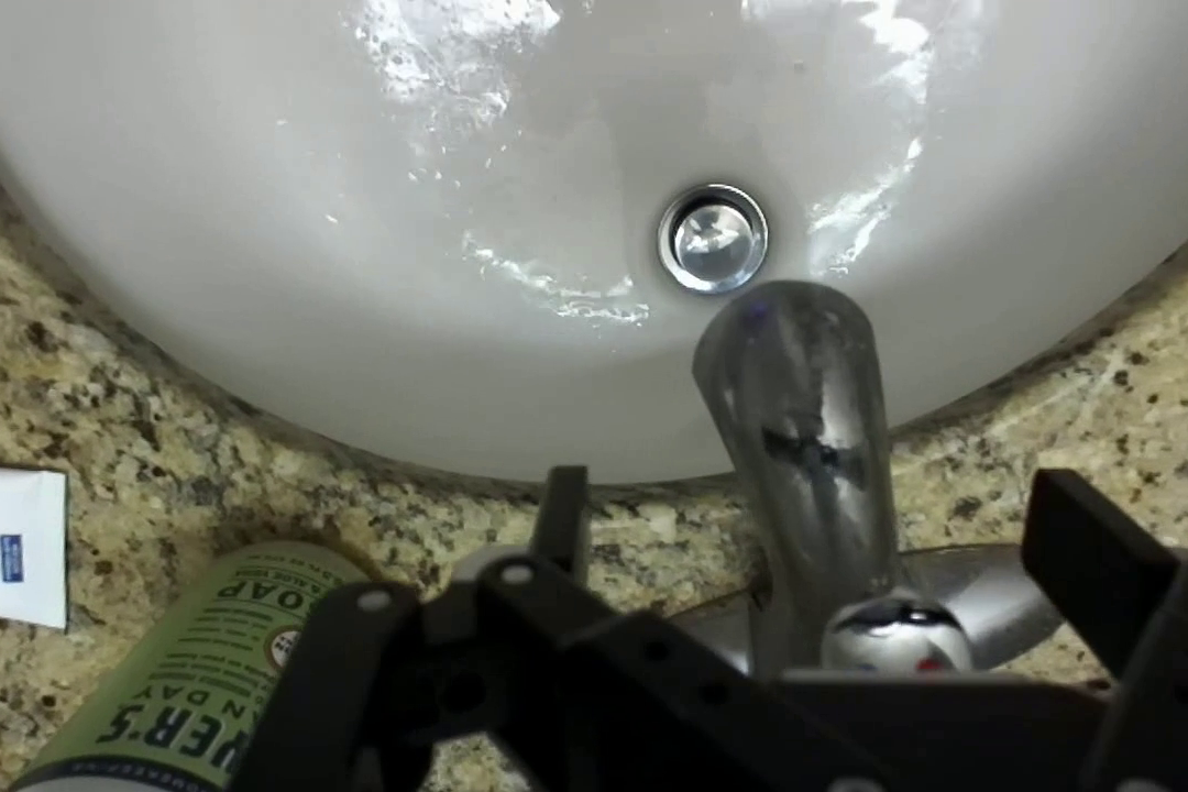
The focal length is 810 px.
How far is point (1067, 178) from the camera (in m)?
0.24
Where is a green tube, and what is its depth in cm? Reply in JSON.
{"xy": [156, 735], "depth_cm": 18.3}
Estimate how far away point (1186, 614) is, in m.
0.10
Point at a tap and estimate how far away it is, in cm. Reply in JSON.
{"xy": [840, 603], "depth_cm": 18.5}
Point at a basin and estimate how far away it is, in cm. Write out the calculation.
Position in the image: (351, 185)
Edges: (48, 240), (1184, 240)
Size in pixels = 1184 - 48 = 1136 px
Real size: about 33.6 cm
Distance from the camera = focal length * real size / size in pixels = 810 * 33.6 / 1136 = 24.0 cm
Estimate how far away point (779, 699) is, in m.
0.09
